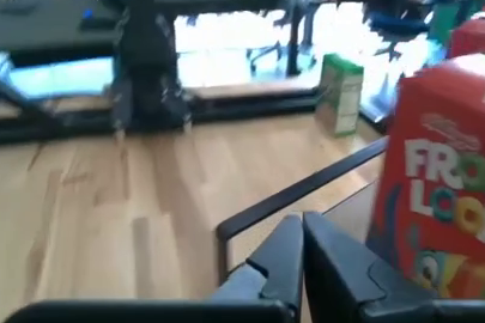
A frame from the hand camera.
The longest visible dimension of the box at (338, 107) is 12.6 cm.
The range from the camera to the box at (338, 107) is 62.9 cm.
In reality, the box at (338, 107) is 6.3 cm wide.
